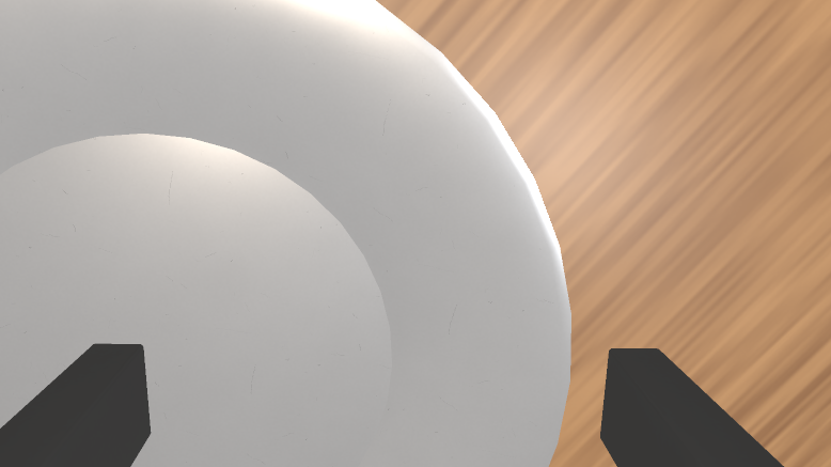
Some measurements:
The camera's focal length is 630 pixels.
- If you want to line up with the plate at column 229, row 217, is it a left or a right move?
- Easy: left.
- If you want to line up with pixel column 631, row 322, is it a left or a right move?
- Easy: right.
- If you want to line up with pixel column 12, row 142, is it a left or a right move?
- Easy: left.
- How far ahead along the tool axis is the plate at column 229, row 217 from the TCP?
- 6.6 centimetres more.
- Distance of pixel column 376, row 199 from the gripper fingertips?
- 6.9 centimetres away.
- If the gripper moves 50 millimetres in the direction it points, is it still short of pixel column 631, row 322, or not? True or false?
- true
